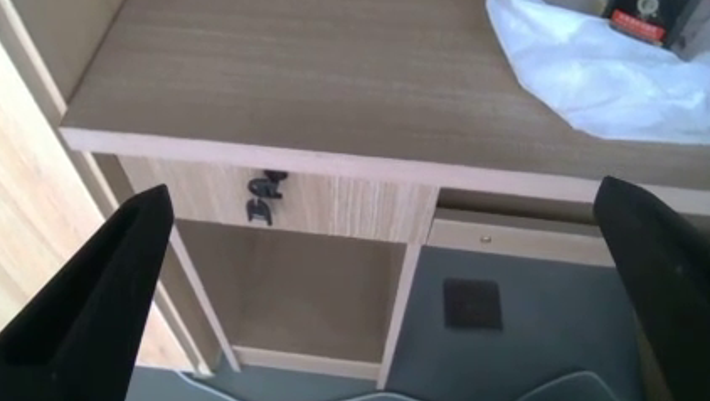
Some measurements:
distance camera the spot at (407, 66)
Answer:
Approx. 0.51 m
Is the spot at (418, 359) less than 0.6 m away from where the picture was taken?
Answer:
No
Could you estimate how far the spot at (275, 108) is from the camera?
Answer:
Approx. 0.47 m
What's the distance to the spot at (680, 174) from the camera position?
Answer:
Approx. 0.45 m
